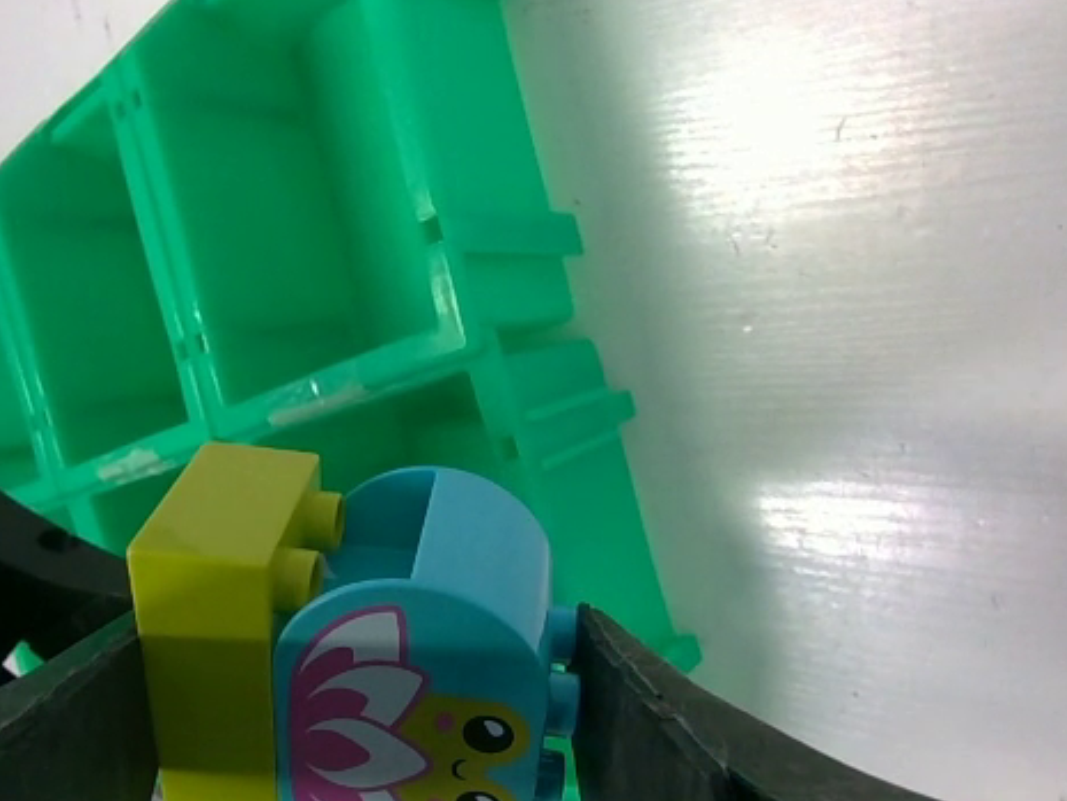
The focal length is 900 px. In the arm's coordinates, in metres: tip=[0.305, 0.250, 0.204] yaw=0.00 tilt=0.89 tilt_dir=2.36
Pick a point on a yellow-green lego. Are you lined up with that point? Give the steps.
Yellow-green lego: pixel (226, 659)
Going straight down, the gripper lands at: (369, 625)
Gap right in the image ≈ -0.001 m
Gap up in the image ≈ 0.005 m (measured parallel to the ground, though from here the point appears below the landing spot)
Image right, in the arm's axes = (cos(yaw), sin(yaw)) = (cos(0.00), sin(0.00)) = (1.000, 0.000)
Image up, in the arm's axes = (-sin(yaw), cos(yaw)) = (0.000, 1.000)
Move = gap right × image right + gap up × image up = -0.001 × (1.000, 0.000) + 0.005 × (0.000, 1.000) = (-0.001, 0.005) m
Target = tip + move = (0.305, 0.250) + (-0.001, 0.005) = (0.304, 0.255) m
Distance to move = √((-0.001)² + 0.005²) = 0.005 m
Lined up (within 0.02 m)? 0.005 < 0.02, so yes
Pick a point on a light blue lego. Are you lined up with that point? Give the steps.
Light blue lego: pixel (418, 682)
Going straight down, the gripper lands at: (369, 625)
Gap right in the image ≈ 0.022 m
Gap up in the image ≈ 0.003 m
Image right, in the arm's axes = (cos(yaw), sin(yaw)) = (cos(0.00), sin(0.00)) = (1.000, 0.000)
Image up, in the arm's axes = (-sin(yaw), cos(yaw)) = (0.000, 1.000)
Move = gap right × image right + gap up × image up = 0.022 × (1.000, 0.000) + 0.003 × (0.000, 1.000) = (0.022, 0.003) m
Target = tip + move = (0.305, 0.250) + (0.022, 0.003) = (0.327, 0.253) m
Distance to move = √(0.022² + 0.003²) = 0.022 m
Lined up (within 0.02 m)? 0.022 ≥ 0.02, so no
